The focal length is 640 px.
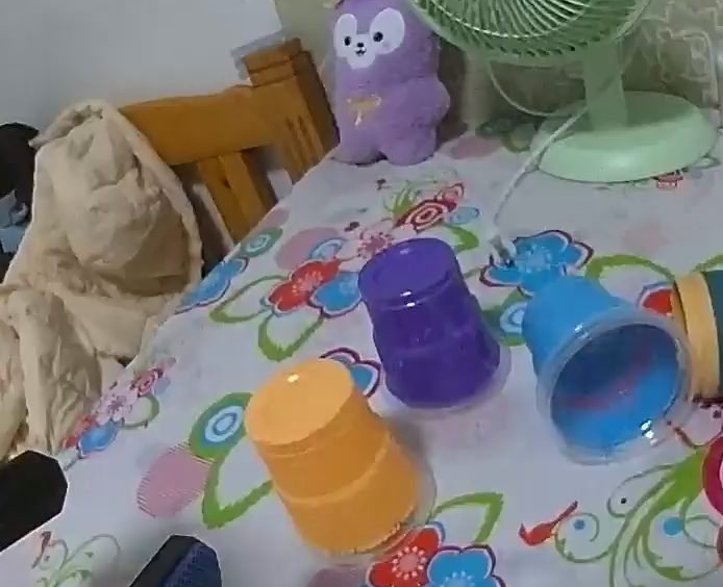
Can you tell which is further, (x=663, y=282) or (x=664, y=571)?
(x=663, y=282)

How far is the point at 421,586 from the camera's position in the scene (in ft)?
0.874

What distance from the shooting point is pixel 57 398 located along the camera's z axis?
590 millimetres

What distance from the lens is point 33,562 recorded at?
1.218 ft

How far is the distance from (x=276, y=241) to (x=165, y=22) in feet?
1.444

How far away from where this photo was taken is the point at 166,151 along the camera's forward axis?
91.4 cm

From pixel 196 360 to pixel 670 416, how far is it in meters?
0.352

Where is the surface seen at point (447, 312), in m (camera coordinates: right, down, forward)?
(0.044, 0.010, 0.324)

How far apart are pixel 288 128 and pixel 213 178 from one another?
0.185 m

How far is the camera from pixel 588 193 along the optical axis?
497mm

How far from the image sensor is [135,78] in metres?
0.903

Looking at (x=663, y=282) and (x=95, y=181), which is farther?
(x=95, y=181)

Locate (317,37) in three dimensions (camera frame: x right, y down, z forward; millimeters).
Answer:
(-64, -314, 748)

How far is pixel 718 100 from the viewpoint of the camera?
520 millimetres

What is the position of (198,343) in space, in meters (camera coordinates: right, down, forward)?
(-0.135, 0.039, 0.516)

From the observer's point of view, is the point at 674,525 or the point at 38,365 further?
the point at 38,365

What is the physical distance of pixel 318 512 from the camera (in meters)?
0.275

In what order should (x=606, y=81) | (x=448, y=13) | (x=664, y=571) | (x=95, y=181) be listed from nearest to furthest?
(x=664, y=571), (x=448, y=13), (x=606, y=81), (x=95, y=181)

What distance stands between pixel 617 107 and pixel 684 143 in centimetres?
7.0

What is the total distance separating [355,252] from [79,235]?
45.8cm

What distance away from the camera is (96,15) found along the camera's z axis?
0.859 meters

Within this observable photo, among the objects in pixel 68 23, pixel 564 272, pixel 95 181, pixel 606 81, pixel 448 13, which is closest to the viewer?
pixel 564 272

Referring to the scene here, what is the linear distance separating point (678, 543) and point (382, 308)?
182 millimetres
